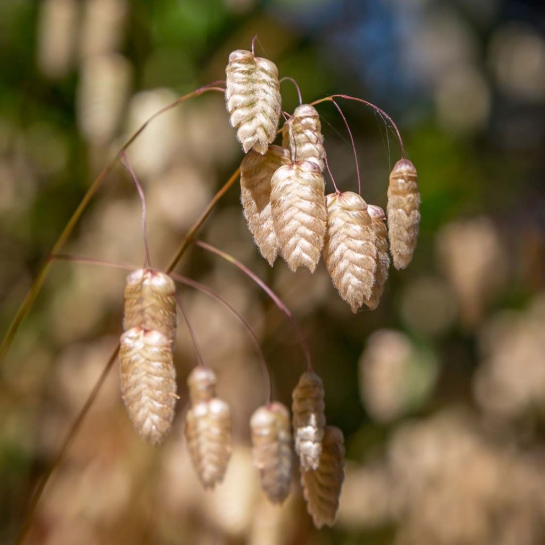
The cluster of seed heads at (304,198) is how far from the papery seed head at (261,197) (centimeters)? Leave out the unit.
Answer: 1.1
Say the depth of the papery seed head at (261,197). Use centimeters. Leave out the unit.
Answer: 14.9
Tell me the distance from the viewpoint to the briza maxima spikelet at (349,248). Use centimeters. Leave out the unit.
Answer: 14.3
